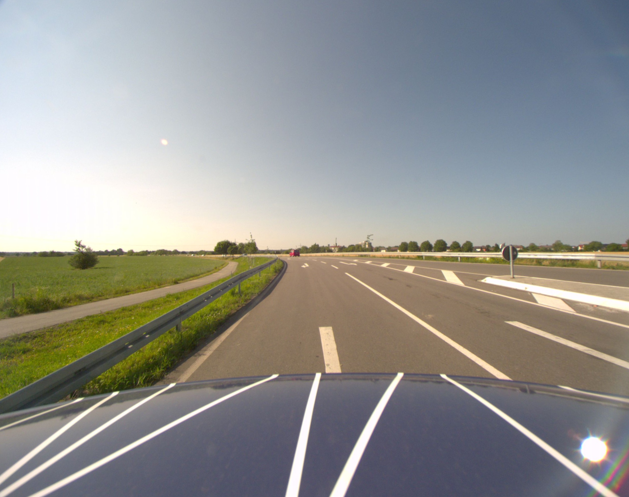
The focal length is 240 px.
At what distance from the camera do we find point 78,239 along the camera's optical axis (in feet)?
180

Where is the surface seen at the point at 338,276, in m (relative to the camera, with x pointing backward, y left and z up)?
(-13.77, -1.39, -1.57)

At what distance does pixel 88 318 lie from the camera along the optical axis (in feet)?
31.0

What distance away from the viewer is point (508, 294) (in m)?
7.57

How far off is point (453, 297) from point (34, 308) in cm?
1685

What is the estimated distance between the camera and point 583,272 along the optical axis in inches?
460

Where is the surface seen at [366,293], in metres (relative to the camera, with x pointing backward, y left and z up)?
(-8.49, -1.85, -1.60)

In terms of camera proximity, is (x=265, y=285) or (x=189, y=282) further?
(x=189, y=282)

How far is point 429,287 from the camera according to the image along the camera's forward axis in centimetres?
916

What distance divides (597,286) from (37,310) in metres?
21.9

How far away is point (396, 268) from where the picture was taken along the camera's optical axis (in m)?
16.8

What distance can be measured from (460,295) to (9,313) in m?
16.9

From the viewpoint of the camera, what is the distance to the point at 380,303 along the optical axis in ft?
23.0

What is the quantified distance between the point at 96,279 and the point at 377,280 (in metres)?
30.8

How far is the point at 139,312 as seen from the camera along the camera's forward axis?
10532 mm

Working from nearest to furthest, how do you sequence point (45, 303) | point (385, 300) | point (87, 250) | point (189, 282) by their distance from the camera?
point (385, 300) → point (45, 303) → point (189, 282) → point (87, 250)

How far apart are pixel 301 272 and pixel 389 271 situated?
18.7 ft

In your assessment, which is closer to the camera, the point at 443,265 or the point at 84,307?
the point at 84,307

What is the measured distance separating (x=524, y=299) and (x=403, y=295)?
3289 mm

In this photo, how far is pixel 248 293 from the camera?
30.2 feet

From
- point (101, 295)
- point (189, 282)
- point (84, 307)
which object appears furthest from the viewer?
point (189, 282)

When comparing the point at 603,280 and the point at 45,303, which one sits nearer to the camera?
the point at 603,280

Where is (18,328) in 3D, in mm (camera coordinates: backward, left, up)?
(-8298, 9902, -2657)
